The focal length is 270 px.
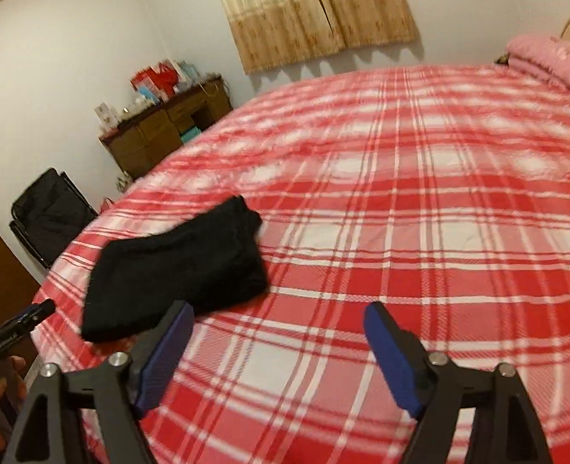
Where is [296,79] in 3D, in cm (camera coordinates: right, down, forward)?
(11.0, -131.6, 203.2)

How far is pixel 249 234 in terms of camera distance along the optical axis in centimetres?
29.3

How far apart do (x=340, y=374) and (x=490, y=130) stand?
477 mm

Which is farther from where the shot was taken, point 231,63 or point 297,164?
point 231,63

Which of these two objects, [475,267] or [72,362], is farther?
[72,362]

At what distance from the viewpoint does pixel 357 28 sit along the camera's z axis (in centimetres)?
149.8

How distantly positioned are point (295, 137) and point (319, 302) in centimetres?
44.0

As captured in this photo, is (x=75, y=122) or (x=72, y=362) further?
(x=75, y=122)

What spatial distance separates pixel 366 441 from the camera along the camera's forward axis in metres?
0.133

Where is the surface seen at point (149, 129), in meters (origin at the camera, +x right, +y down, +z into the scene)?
(-0.962, -0.739, 1.628)

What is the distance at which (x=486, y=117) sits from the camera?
0.396 meters

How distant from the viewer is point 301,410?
16.7 centimetres

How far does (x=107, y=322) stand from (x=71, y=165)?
199.4 cm

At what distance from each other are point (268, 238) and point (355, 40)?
199.0cm

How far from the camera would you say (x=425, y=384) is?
6.4cm

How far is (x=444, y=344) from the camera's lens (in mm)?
157

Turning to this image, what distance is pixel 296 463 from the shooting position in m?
0.135

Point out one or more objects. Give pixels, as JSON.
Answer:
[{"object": "folded pink blanket", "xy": [557, 61]}]
